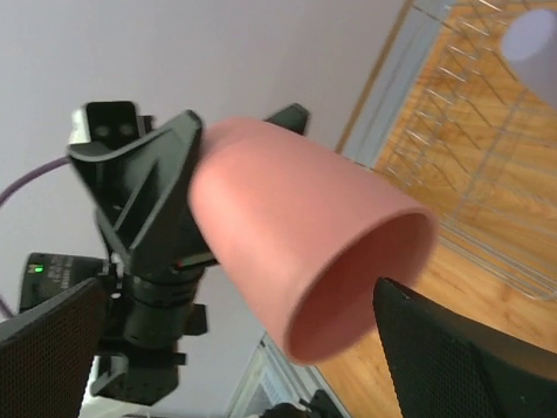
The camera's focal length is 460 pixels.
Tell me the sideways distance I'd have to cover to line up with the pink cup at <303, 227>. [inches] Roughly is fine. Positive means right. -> +1
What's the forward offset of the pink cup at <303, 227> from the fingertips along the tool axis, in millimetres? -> 23
